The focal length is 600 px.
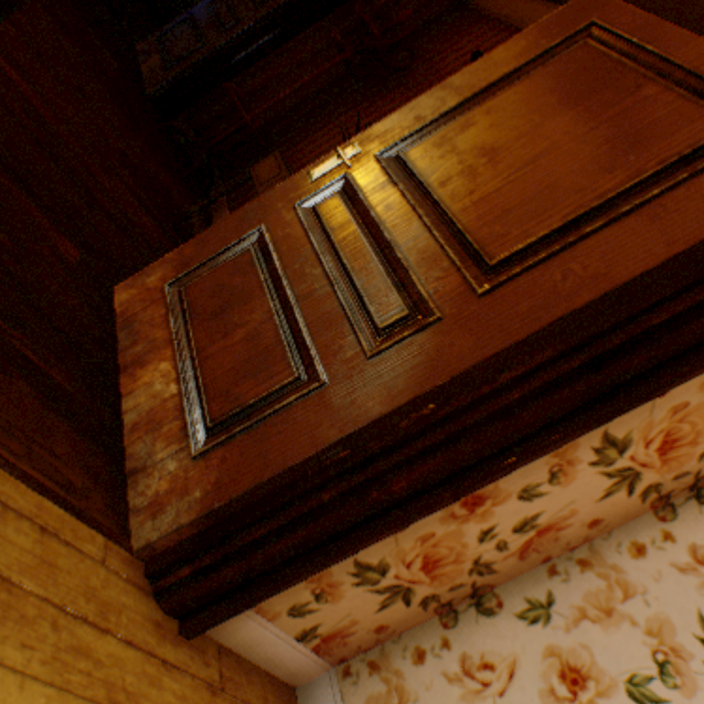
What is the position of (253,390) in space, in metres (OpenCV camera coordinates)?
(-0.32, 0.12, 1.87)

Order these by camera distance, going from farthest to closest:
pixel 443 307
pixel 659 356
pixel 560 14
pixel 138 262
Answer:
pixel 138 262, pixel 560 14, pixel 443 307, pixel 659 356

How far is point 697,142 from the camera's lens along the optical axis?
1.71 meters

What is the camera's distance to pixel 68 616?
4.54ft

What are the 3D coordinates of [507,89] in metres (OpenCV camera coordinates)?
(0.55, -0.95, 2.18)

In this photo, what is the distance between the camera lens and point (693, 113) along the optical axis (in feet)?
5.82

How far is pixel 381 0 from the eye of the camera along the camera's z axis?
5.02 m

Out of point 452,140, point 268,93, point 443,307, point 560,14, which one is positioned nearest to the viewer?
point 443,307

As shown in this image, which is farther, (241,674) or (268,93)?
(268,93)

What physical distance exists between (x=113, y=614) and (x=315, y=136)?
4655mm

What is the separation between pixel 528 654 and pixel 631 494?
1.99ft

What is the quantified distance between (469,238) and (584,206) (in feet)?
1.08

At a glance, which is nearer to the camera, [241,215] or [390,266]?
[390,266]

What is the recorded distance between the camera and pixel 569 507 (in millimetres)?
1974

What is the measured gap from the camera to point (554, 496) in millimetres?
1912

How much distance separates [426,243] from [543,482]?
808 mm

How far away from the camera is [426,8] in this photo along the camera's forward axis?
5531 mm

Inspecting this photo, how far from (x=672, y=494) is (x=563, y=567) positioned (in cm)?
43

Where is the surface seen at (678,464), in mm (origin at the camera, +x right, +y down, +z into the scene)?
(1013, 344, 1979)

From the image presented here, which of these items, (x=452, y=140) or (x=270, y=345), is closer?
(x=270, y=345)

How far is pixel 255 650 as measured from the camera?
79.2 inches

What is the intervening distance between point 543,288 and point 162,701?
4.79 feet

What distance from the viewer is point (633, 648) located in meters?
1.89
